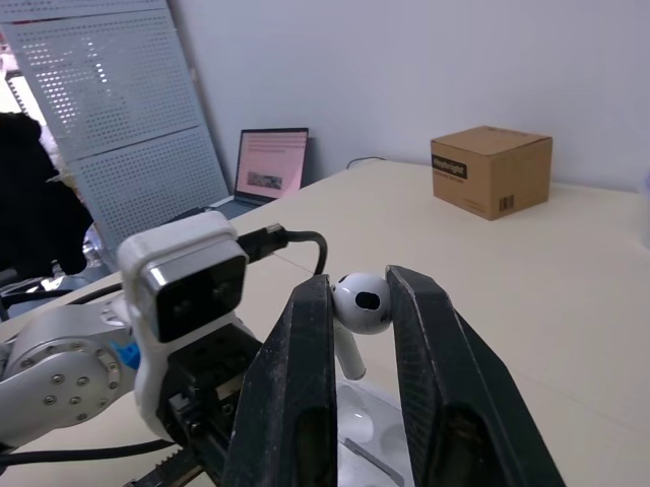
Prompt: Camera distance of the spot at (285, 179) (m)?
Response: 1.043m

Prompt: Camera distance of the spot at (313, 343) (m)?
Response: 0.069m

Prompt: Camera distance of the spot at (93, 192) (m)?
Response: 1.291m

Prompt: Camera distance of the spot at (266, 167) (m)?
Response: 1.104m

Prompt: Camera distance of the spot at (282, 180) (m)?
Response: 1.054m

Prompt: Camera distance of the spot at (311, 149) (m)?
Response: 1.041m

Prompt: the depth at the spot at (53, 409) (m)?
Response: 0.212m

